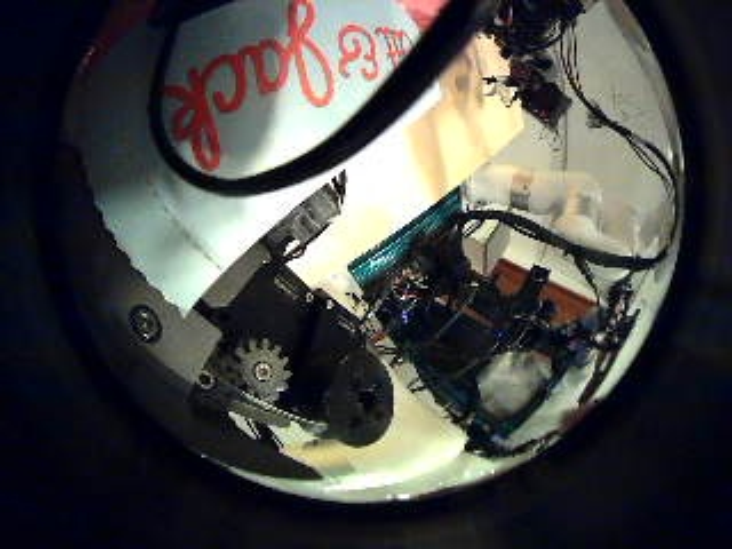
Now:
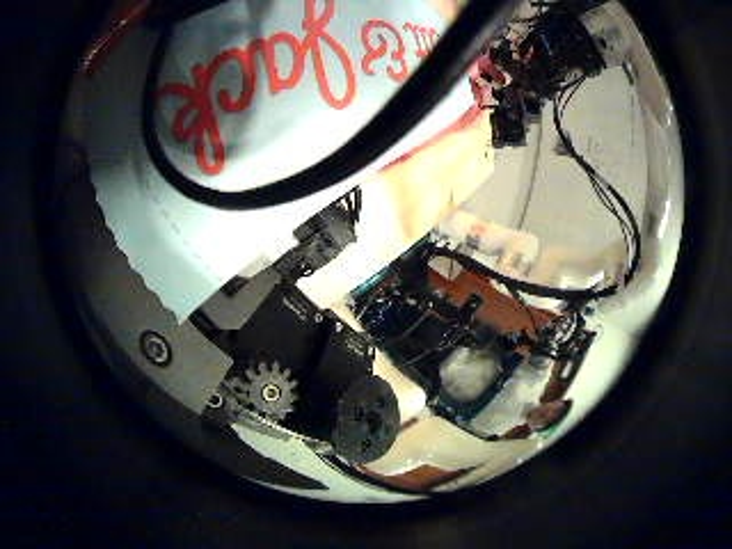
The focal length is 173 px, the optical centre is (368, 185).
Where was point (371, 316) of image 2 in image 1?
[391, 316]
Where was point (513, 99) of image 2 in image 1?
moved
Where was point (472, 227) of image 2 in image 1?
[514, 178]
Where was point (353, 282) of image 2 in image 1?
[348, 253]
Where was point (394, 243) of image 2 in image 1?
[409, 193]
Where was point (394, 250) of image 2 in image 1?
[410, 205]
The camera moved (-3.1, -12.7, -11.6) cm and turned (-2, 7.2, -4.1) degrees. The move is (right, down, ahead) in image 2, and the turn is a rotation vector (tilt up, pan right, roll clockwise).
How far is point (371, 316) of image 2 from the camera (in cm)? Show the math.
Match in image 1: (391, 316)
Lens distortion: too large to triangulate
Depth by eye: about 60.9 cm
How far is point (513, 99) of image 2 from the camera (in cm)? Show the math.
Match in image 1: it moved, so can't triangulate
Depth by eye: about 20.1 cm
